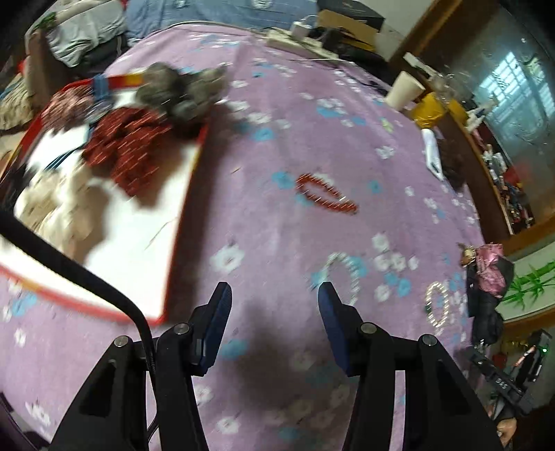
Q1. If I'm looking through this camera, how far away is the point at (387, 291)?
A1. Maybe 0.215 m.

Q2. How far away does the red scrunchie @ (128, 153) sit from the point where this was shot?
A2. Estimated at 0.132 m.

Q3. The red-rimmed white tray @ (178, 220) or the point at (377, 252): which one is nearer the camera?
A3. The red-rimmed white tray @ (178, 220) is in front.

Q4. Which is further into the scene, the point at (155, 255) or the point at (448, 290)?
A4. The more distant is the point at (448, 290).

